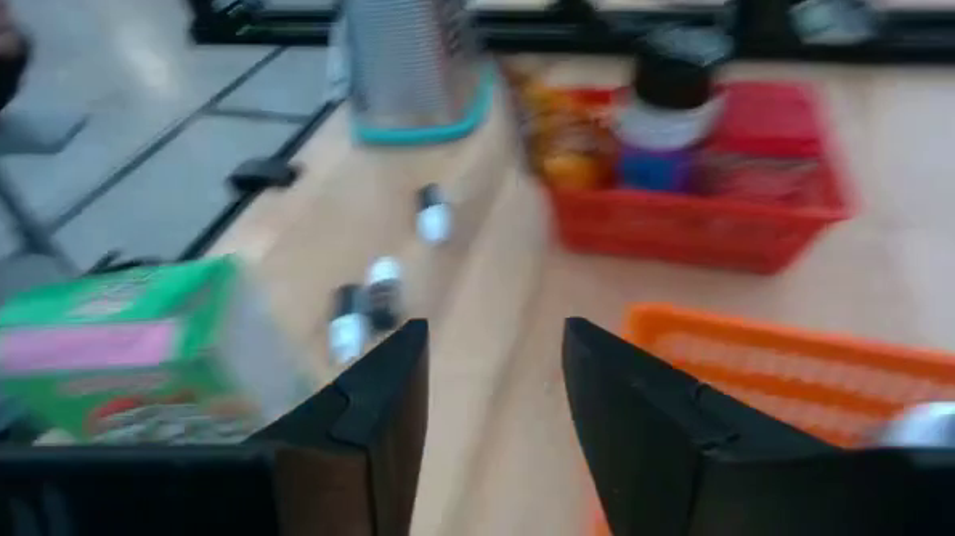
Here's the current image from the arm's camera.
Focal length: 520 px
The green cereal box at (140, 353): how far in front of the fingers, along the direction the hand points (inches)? 1.4 inches
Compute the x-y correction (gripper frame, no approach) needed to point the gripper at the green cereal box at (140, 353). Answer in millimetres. left by 101 millimetres; down by 26 millimetres
